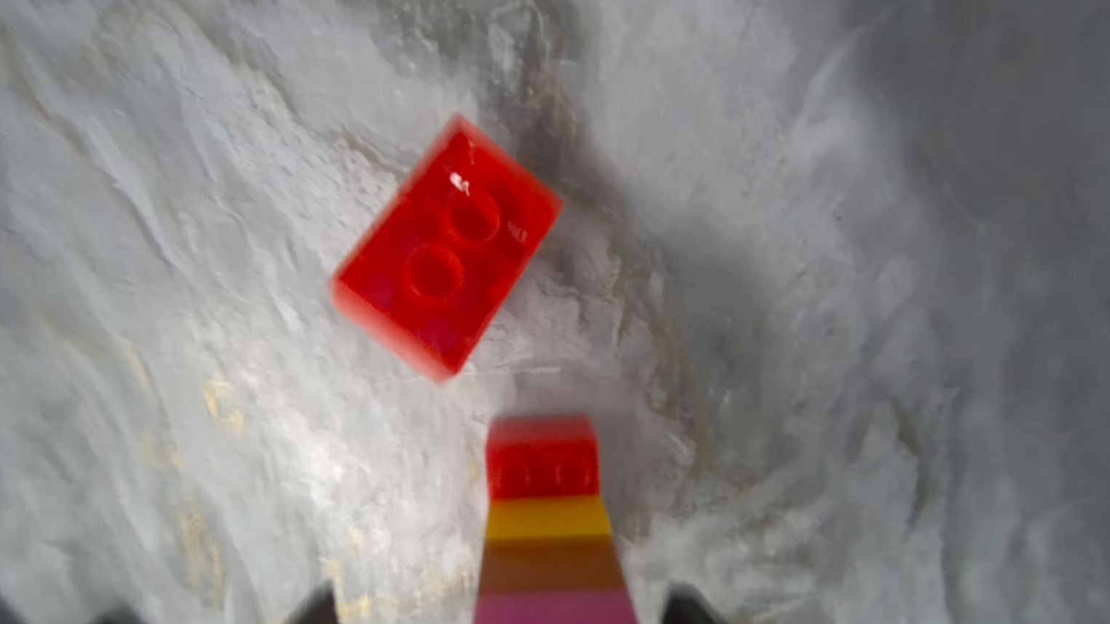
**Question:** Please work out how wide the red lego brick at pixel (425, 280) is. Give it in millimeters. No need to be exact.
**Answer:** 34

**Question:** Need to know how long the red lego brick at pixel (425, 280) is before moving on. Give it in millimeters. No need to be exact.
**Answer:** 52

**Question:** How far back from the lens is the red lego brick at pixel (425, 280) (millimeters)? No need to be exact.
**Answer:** 114

